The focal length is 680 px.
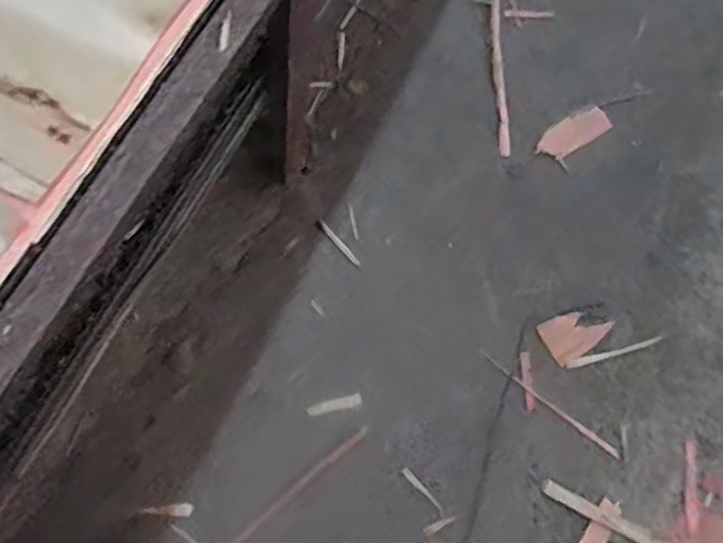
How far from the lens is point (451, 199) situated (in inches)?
65.20

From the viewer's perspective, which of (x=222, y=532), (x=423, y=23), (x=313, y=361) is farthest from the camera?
(x=423, y=23)

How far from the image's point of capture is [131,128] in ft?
2.785

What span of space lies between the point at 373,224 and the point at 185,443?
64.2 centimetres

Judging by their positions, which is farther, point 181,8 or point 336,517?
point 336,517

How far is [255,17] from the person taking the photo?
3.117 ft

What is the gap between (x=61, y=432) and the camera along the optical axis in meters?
1.352

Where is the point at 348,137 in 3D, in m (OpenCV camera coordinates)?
(-0.032, -0.332, 1.682)

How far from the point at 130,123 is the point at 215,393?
72.9cm

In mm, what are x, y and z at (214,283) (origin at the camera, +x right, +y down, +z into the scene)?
(-330, 26, 1520)

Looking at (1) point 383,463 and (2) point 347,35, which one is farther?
(2) point 347,35

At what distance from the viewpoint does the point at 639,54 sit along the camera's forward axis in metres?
1.872

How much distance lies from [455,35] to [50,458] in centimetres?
141.4

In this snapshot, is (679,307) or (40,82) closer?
(40,82)

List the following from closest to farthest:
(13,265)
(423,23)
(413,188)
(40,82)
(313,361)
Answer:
1. (13,265)
2. (40,82)
3. (313,361)
4. (413,188)
5. (423,23)

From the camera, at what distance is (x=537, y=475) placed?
1444 millimetres

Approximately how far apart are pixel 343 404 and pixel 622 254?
0.754m

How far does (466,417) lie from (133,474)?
0.698 meters

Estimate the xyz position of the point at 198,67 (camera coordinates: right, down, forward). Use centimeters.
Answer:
(-21.9, -27.3, 90.6)

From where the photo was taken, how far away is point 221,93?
937 mm

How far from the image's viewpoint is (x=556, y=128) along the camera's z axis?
1.752 meters

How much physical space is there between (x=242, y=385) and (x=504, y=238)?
2.307 feet

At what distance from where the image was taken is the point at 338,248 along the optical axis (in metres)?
1.578
